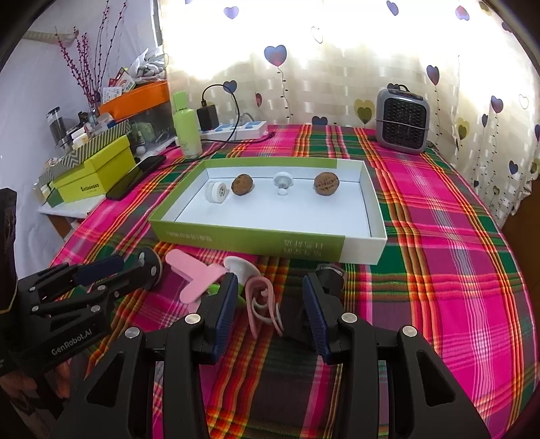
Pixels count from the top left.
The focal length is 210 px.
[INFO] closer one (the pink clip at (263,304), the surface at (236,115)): the pink clip at (263,304)
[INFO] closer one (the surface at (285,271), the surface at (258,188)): the surface at (285,271)
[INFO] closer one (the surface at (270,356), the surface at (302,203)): the surface at (270,356)
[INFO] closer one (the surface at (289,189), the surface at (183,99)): the surface at (289,189)
